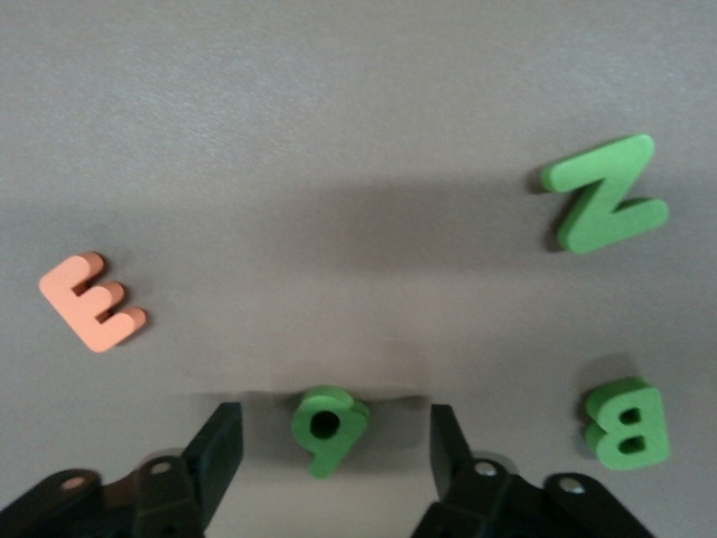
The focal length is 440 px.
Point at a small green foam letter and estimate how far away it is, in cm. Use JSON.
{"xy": [625, 436], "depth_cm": 15.2}
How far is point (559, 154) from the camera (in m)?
0.137
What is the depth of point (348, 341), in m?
0.154
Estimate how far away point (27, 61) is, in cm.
13.3
